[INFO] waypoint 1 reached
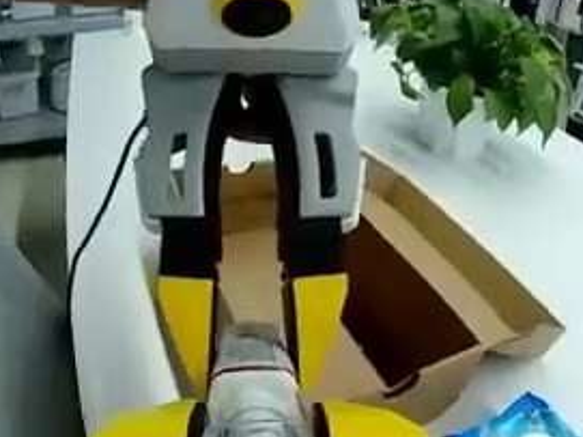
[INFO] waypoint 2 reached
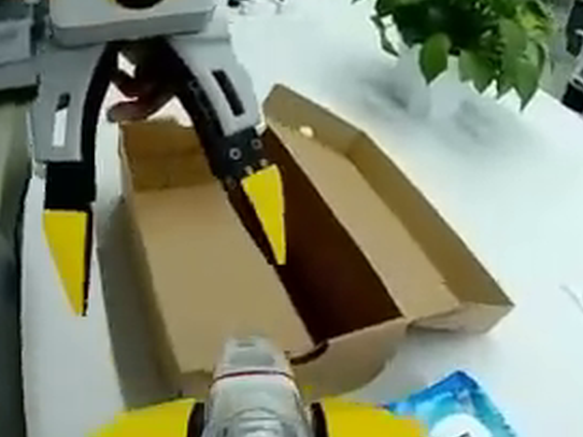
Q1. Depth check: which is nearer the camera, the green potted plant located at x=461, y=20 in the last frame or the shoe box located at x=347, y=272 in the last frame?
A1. The shoe box

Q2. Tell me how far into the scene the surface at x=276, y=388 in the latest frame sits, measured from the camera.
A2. About 12.1 cm

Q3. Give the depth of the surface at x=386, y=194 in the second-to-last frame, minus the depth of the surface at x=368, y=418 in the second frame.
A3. 48.4 cm

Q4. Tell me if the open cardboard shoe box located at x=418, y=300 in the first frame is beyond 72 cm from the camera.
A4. No

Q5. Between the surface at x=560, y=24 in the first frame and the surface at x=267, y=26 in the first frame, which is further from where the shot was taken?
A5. The surface at x=560, y=24 in the first frame

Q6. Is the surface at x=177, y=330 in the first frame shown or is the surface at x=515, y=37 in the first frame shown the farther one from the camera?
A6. The surface at x=515, y=37 in the first frame shown

